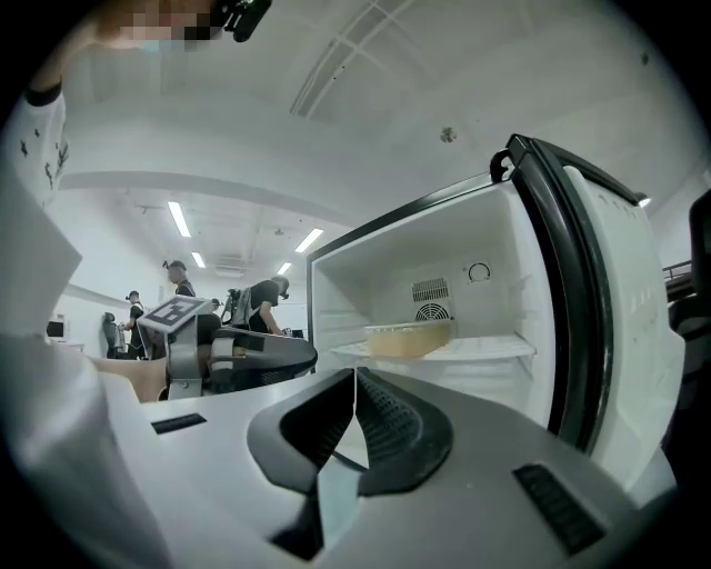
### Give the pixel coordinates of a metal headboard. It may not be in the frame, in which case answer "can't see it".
can't see it

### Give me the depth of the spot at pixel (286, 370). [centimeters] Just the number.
13.0

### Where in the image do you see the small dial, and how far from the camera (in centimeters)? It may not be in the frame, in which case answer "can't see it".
(478, 273), 31.5 cm

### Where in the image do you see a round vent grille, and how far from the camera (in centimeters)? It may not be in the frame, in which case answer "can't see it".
(432, 313), 37.5 cm

